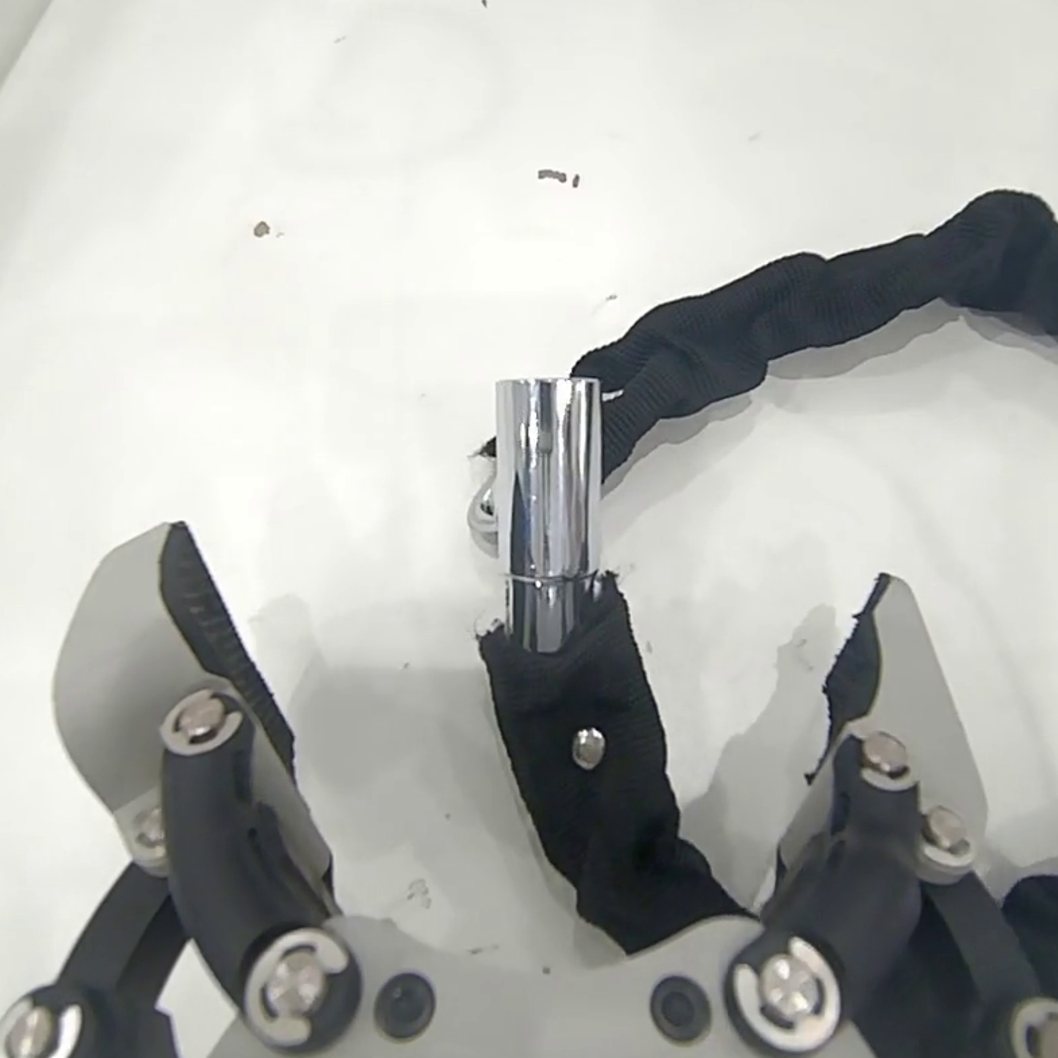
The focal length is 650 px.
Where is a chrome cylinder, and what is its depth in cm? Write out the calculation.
Position in the image: (547, 492)
Endpoints: (547, 378), (547, 652)
Apparent size = 652 - 378 = 274 px
Physical size ≈ 4.8 cm
Distance = focal length * physical size / apparent size = 650 * 4.8 / 274 = 11.4 cm
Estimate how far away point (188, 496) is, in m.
0.152
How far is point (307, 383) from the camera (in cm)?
16.0
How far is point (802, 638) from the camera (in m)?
0.136
